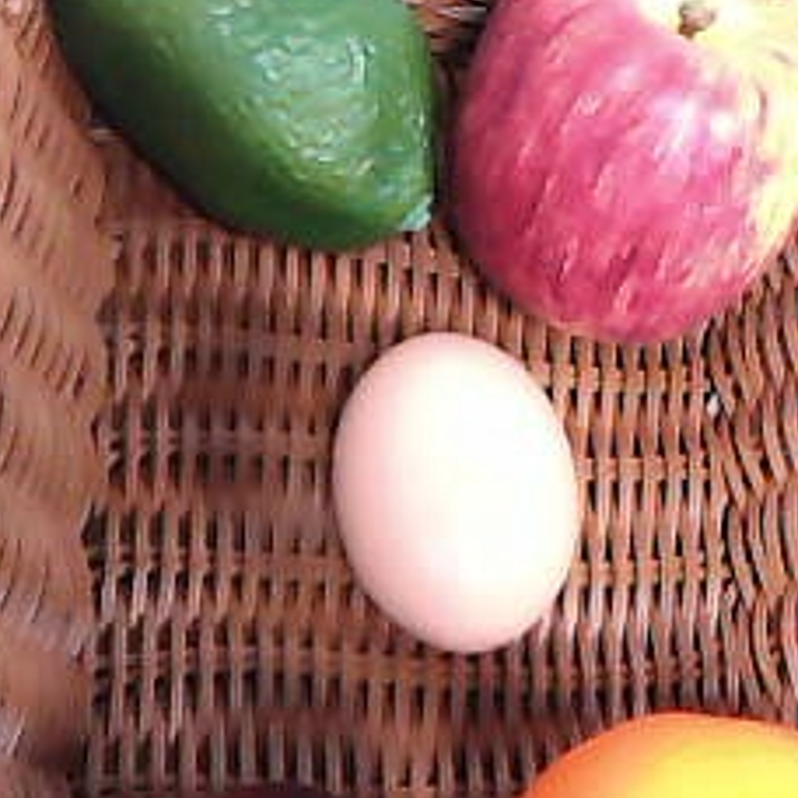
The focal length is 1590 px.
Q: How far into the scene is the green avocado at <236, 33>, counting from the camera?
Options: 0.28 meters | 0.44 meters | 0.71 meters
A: 0.28 meters
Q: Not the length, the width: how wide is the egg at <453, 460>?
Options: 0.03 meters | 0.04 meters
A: 0.04 meters
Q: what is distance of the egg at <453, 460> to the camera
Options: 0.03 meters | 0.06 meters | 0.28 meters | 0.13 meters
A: 0.28 meters
